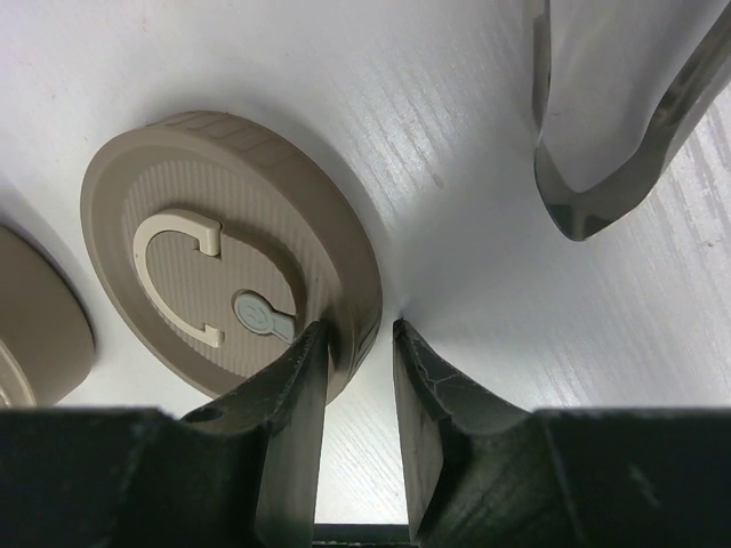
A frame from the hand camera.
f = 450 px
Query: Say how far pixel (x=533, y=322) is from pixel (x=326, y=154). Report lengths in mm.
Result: 77
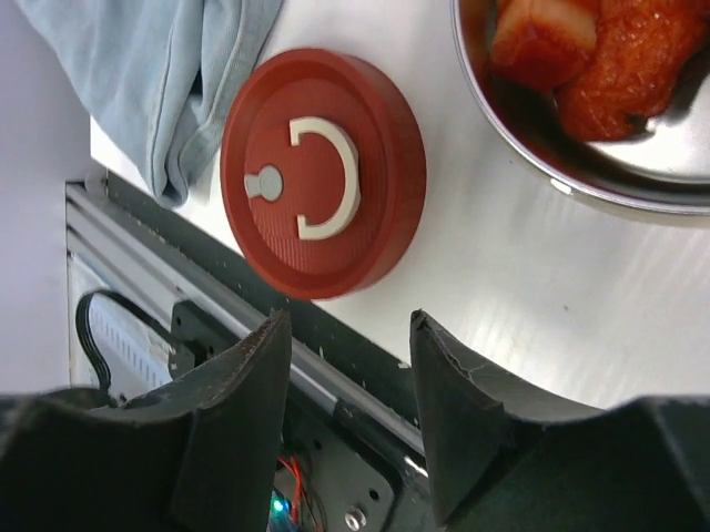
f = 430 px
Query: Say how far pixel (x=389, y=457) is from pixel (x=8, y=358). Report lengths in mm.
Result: 449
